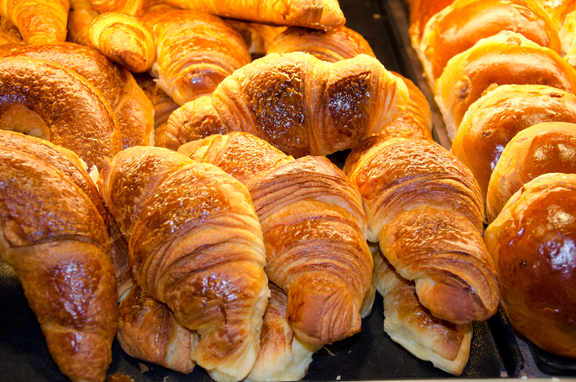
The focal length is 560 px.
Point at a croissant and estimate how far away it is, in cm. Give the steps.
Pixel: (295, 104)
Opposite edges: (168, 118), (407, 92)
Size in the image = √((407 - 168)² + (118 - 92)²) = 240 px
Actual size ≈ 14.5 cm
Depth = focal length × actual size / size in the image = 560 × 14.5 / 240 = 33.8 cm
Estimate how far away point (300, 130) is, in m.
0.336
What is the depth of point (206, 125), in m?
0.339
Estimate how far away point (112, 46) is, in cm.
35.6
